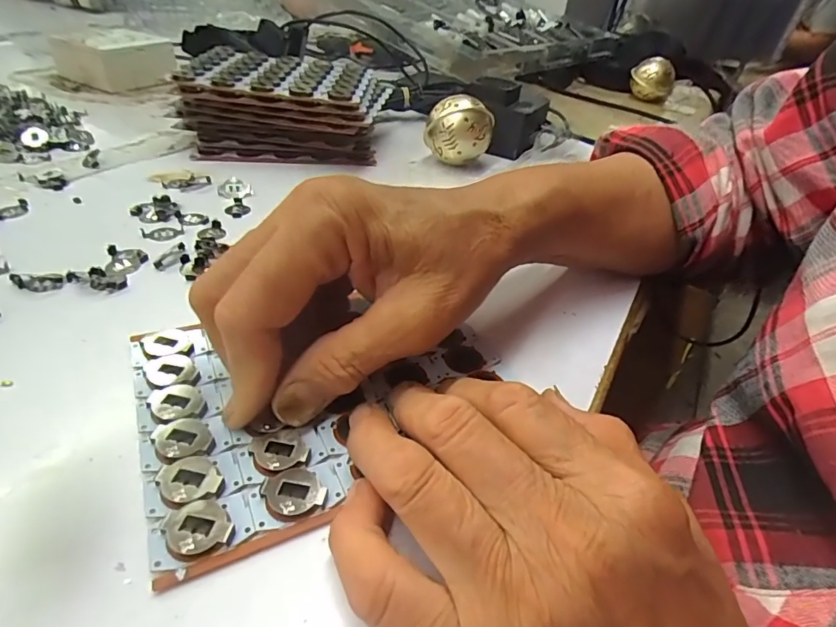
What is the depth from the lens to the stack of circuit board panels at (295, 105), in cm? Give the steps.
Edge pixels: (173, 79), (392, 86)
True size across the view: about 18.9 cm
Apparent size = sqrt((392 - 173)^2 + (86 - 79)^2) = 219 px
Focal length: about 480 px
Distance = focal length * true size / apparent size = 480 * 18.9 / 219 = 41.4 cm
